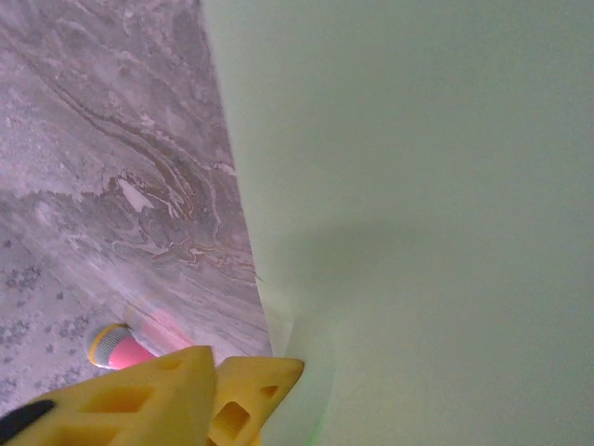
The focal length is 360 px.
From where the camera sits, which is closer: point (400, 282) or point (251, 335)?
point (400, 282)

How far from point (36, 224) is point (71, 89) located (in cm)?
29.6

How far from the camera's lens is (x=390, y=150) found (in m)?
0.068

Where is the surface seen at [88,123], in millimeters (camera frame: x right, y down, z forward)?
(-82, -39, 141)

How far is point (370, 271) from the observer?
9.5cm

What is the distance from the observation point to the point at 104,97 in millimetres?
121

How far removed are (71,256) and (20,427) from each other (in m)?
0.360

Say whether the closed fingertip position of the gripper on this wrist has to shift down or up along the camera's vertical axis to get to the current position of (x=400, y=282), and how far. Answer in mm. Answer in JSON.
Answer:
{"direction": "up", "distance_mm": 21}

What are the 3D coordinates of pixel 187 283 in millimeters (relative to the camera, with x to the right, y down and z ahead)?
(-61, 33, 198)

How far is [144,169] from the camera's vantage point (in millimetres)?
138

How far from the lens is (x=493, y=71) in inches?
2.00

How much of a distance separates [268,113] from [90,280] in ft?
1.273

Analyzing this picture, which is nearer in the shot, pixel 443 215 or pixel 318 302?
pixel 443 215

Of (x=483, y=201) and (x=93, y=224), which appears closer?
(x=483, y=201)

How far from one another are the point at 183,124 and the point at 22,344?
653 millimetres

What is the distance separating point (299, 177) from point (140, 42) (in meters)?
0.054

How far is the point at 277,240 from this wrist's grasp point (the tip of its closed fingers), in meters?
0.037

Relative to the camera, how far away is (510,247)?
66 mm

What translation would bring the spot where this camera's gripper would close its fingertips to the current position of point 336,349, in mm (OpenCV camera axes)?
(11, 4, 19)

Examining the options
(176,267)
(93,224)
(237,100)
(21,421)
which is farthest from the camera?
(93,224)

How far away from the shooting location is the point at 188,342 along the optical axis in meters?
0.294

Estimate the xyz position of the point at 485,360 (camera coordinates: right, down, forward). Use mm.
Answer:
(46, 33, 88)

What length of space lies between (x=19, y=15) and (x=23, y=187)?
214 mm

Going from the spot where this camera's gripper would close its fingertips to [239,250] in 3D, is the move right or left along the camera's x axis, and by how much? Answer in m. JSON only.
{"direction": "left", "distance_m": 0.023}

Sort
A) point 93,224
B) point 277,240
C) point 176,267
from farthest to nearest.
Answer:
point 93,224
point 176,267
point 277,240

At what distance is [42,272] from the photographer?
0.599m

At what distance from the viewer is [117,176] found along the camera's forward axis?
15.8cm
